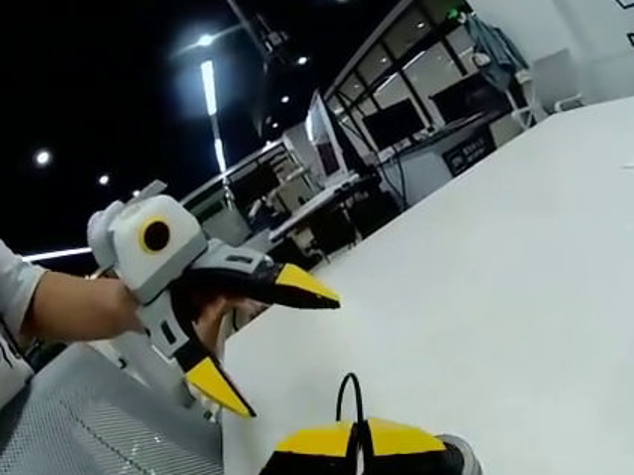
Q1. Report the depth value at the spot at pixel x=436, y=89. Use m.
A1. About 3.373 metres.

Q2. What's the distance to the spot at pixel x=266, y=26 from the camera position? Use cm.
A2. About 75.8 centimetres.

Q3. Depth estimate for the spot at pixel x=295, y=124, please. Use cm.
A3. About 480.8 centimetres.

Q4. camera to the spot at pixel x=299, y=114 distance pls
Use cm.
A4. About 472.2 centimetres.

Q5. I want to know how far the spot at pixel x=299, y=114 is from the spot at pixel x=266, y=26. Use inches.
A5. About 164.5 inches.

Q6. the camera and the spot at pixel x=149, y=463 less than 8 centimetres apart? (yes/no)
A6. No.

